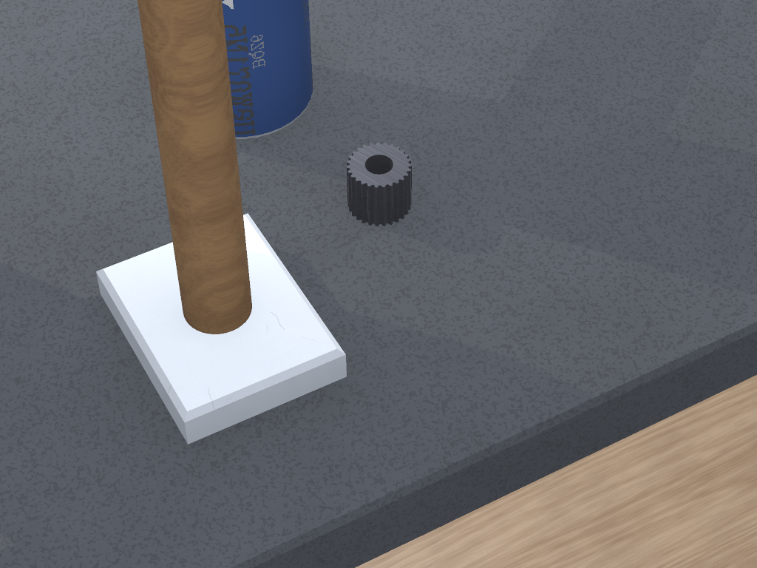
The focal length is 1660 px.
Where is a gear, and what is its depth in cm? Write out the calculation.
Position in the image: (379, 183)
Edges: (379, 142), (379, 224)
Apparent size = 224 - 142 = 82 px
Actual size: about 2.9 cm
Distance = focal length * actual size / apparent size = 1660 * 2.9 / 82 = 58.7 cm
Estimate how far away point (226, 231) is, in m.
0.496
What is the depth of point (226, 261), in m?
0.505
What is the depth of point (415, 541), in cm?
128.3
